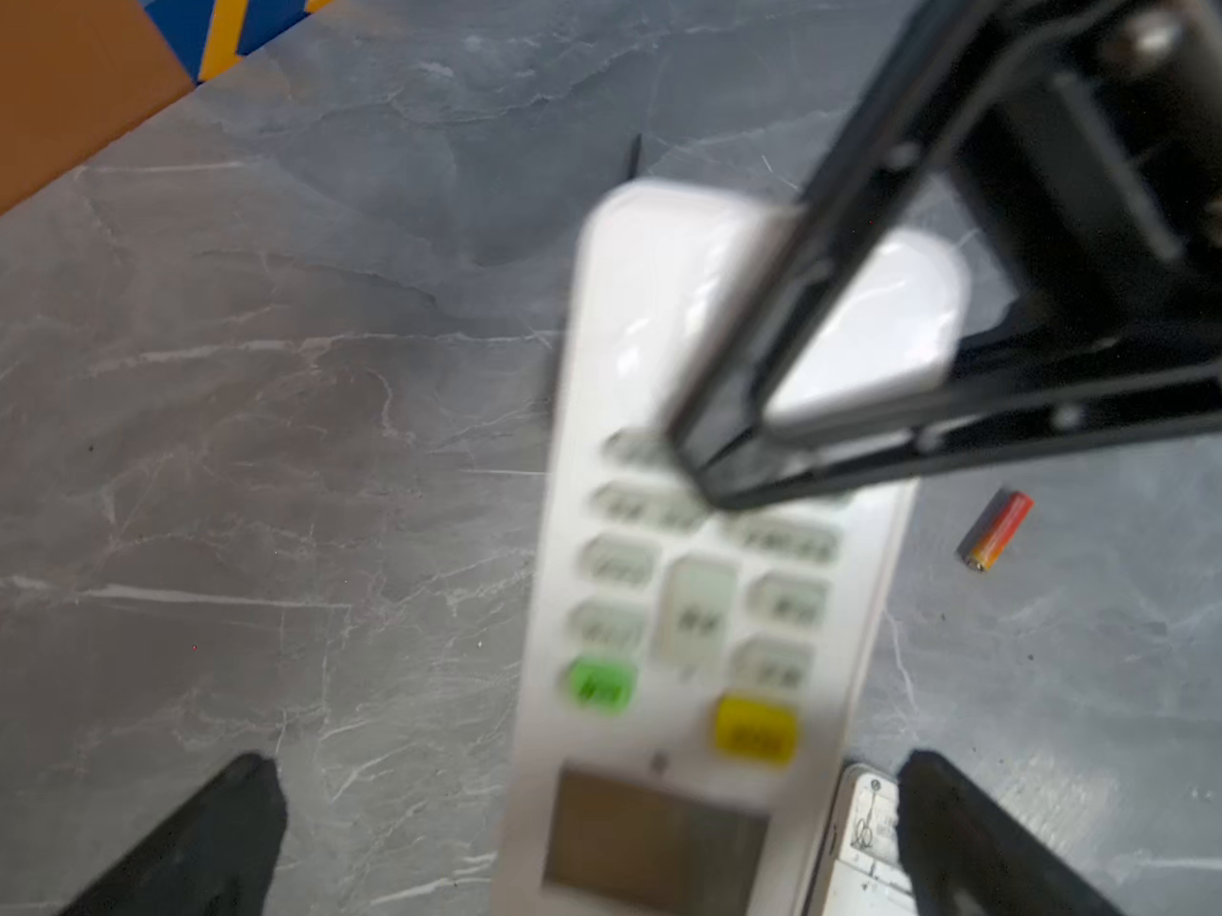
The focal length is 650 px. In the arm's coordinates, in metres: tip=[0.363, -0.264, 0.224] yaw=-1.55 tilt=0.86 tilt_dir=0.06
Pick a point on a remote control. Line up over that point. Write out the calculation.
Remote control: pixel (688, 655)
Spot straight below the gripper: (588, 785)
Gap right in the picture ~ 0.016 m
Gap up in the picture ~ 0.018 m
Picture right, in the arm's axes = (cos(yaw), sin(yaw)) = (cos(-1.55), sin(-1.55)) = (0.021, -1.000)
Picture up, in the arm's axes = (-sin(yaw), cos(yaw)) = (1.000, 0.021)
Move = gap right * picture right + gap up * picture up = 0.016 * (0.021, -1.000) + 0.018 * (1.000, 0.021) = (0.018, -0.016) m
Goal = tip + move = (0.363, -0.264) + (0.018, -0.016) = (0.381, -0.280) m
Distance to move = sqrt(0.018**2 + (-0.016)**2) = 0.024 m
Lined up already (within 0.02 m)? 0.024 >= 0.02, so no
